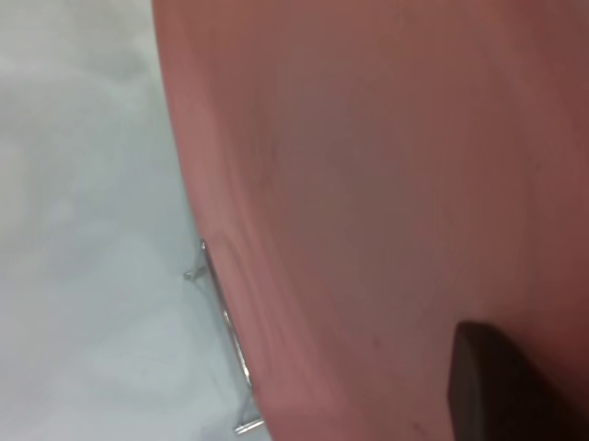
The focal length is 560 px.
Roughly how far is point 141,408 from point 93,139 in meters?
0.158

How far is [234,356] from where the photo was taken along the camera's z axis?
0.998 ft

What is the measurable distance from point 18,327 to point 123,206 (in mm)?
84

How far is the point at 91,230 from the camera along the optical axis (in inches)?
12.47

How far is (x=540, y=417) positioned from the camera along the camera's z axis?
0.289 feet

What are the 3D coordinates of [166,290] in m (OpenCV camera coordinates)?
(-0.069, 0.037, 0.312)

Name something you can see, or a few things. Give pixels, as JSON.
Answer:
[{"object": "plate", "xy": [368, 184]}]

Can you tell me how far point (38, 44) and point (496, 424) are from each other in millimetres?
354

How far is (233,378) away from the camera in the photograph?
0.988 feet

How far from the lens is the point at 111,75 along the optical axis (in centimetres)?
35.1

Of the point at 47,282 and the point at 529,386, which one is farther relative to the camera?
the point at 47,282

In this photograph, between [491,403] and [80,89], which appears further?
[80,89]

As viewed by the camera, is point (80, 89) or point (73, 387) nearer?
point (73, 387)

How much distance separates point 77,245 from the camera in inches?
12.31

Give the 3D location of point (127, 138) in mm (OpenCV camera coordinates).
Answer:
(-98, -53, 339)

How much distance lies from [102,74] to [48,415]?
0.201 metres

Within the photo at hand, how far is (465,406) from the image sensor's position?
0.113 meters

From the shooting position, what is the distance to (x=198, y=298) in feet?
1.026
